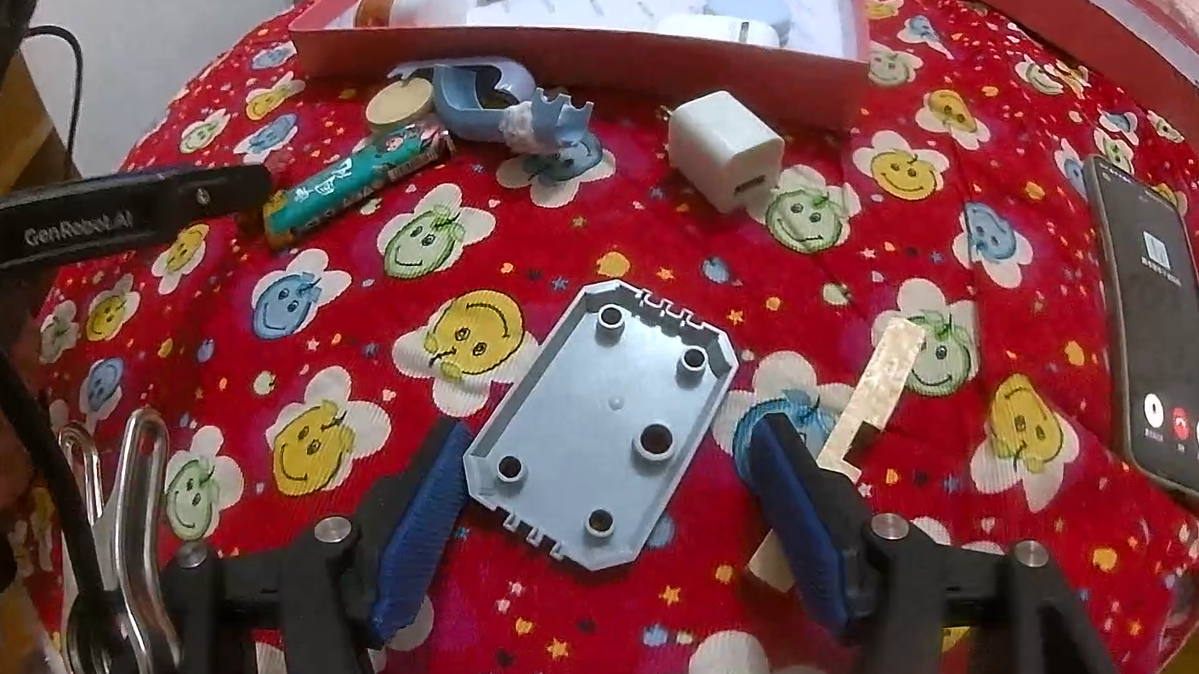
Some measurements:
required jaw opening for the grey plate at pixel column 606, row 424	4.5 cm
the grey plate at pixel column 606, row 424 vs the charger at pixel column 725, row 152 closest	the grey plate
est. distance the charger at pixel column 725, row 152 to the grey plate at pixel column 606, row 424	8.3 cm
